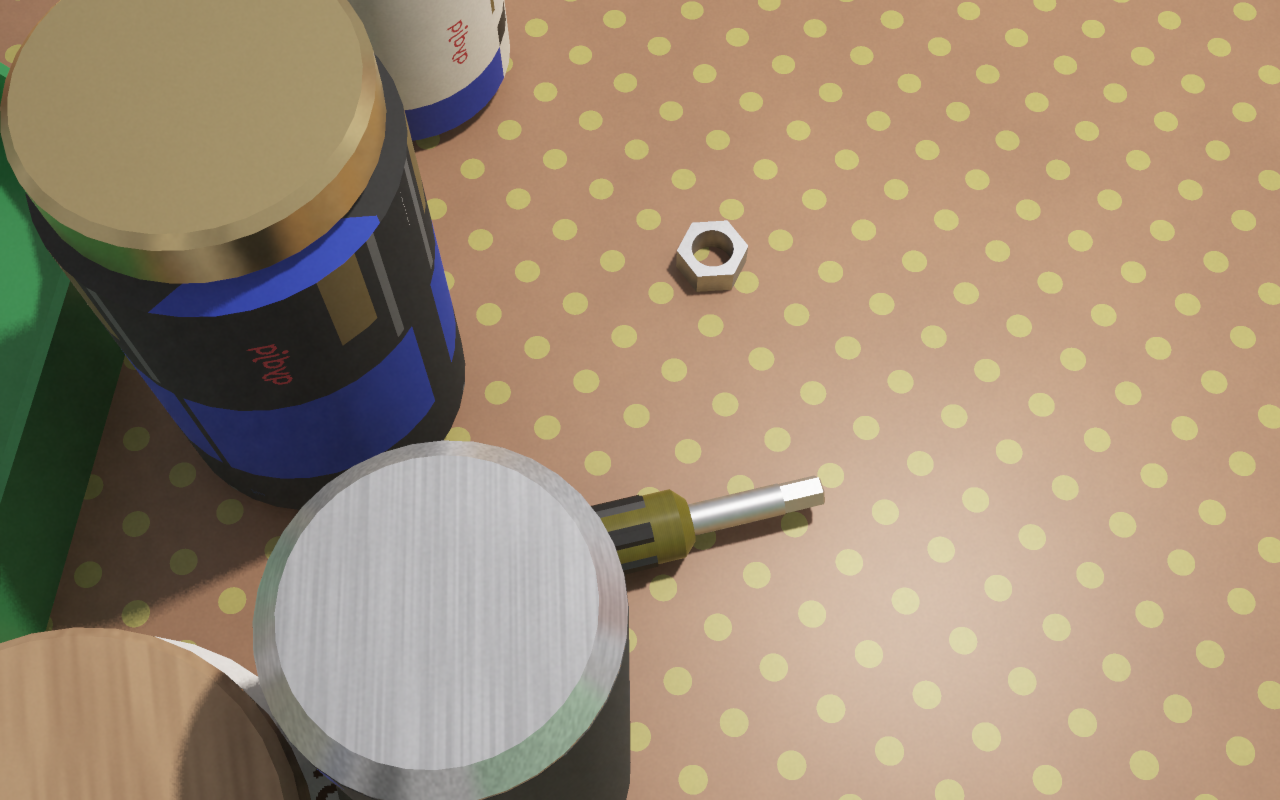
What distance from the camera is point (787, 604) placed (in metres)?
0.34

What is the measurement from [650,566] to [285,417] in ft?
0.30

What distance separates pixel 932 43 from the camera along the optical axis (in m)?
0.40

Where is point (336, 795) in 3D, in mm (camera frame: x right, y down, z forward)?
(-52, 68, 244)

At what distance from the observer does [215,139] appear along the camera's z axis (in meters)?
0.24

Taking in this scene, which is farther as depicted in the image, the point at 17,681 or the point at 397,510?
the point at 17,681

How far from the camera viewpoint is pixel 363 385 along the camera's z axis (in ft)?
0.95

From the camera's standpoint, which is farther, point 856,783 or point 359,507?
point 856,783

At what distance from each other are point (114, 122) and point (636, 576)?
0.16m

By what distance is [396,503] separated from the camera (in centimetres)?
20.3

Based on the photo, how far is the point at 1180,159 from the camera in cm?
38.7

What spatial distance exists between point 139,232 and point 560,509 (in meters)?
0.09

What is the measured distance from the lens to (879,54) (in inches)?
15.79

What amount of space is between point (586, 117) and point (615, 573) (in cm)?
21.7

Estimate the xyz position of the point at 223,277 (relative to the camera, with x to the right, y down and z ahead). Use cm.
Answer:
(-7.1, -2.1, 24.2)

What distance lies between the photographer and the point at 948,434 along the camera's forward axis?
0.35m

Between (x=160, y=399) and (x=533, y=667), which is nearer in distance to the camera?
(x=533, y=667)
